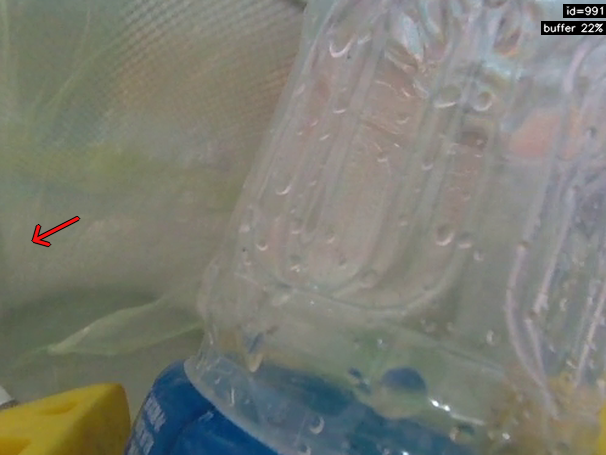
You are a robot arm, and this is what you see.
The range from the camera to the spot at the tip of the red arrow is 213 mm.
